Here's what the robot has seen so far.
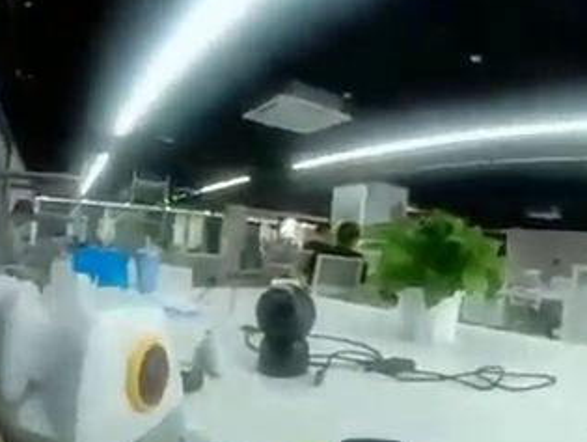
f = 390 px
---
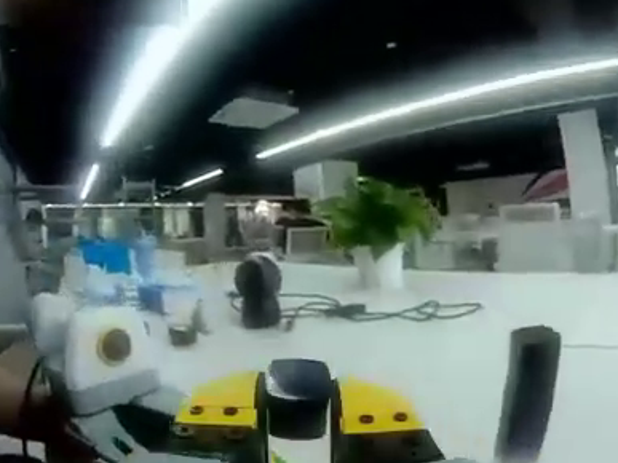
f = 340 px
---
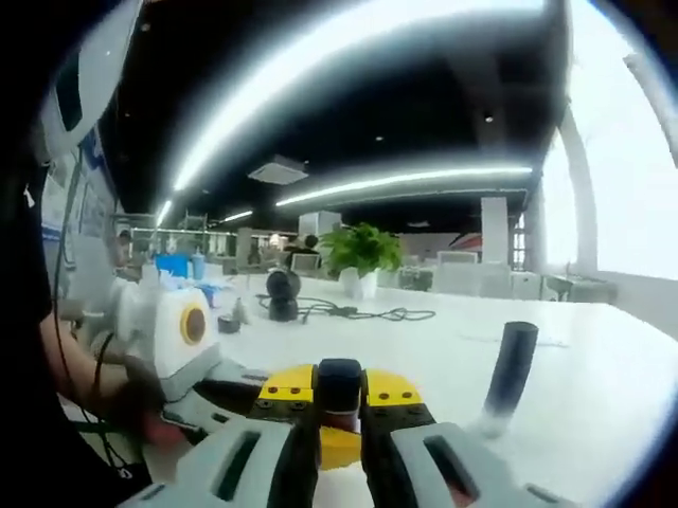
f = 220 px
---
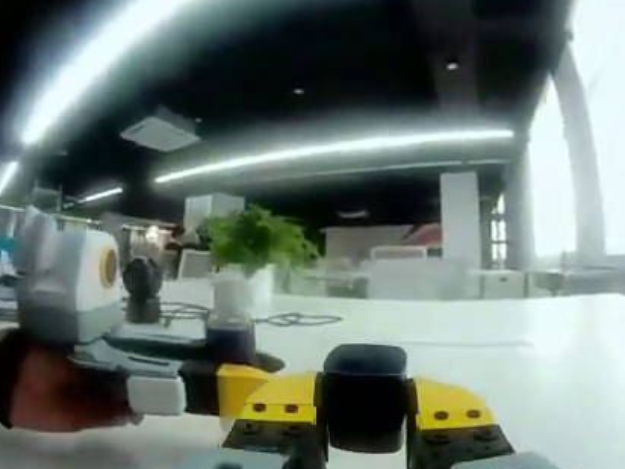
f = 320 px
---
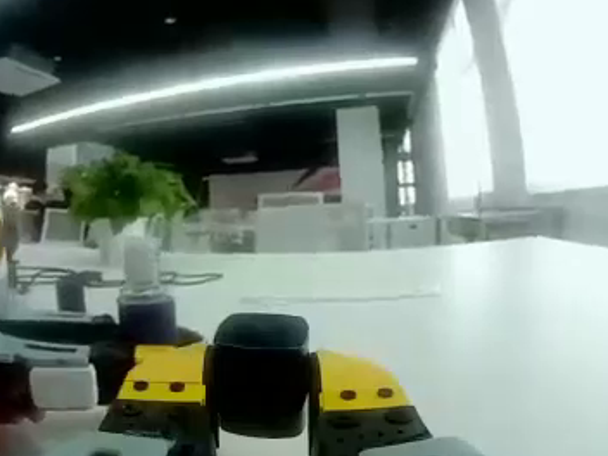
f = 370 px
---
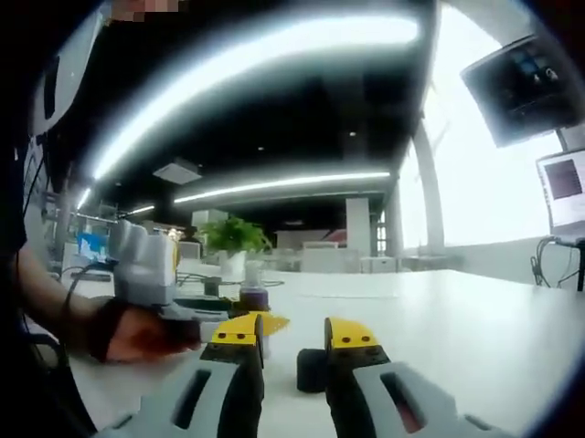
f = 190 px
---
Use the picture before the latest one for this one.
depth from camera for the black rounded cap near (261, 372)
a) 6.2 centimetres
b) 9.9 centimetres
b) 9.9 centimetres
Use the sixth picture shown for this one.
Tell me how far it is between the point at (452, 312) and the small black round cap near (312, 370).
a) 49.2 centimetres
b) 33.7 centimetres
b) 33.7 centimetres
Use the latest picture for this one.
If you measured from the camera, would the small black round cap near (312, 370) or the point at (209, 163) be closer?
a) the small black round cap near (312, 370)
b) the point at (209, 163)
a) the small black round cap near (312, 370)
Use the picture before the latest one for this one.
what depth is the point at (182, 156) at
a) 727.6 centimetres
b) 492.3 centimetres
b) 492.3 centimetres
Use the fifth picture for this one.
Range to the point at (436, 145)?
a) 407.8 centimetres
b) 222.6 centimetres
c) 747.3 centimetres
a) 407.8 centimetres
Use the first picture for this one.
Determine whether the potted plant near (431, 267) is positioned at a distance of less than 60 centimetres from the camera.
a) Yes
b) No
b) No
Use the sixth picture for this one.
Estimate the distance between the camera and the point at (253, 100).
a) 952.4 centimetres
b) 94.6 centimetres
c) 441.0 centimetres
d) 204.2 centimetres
d) 204.2 centimetres
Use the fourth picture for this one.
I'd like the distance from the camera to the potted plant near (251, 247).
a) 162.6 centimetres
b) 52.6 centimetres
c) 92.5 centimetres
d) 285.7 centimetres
c) 92.5 centimetres
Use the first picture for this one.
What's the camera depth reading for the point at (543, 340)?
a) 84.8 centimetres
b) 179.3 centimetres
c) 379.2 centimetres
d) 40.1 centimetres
a) 84.8 centimetres
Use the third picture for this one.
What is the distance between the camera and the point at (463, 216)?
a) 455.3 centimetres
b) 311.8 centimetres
a) 455.3 centimetres
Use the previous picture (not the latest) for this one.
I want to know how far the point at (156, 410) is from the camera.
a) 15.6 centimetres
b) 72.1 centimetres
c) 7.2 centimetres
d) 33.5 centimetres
c) 7.2 centimetres
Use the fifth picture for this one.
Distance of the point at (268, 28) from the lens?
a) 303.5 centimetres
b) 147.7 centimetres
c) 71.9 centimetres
a) 303.5 centimetres
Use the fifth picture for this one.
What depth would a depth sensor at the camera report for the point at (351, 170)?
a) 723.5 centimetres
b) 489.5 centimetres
b) 489.5 centimetres
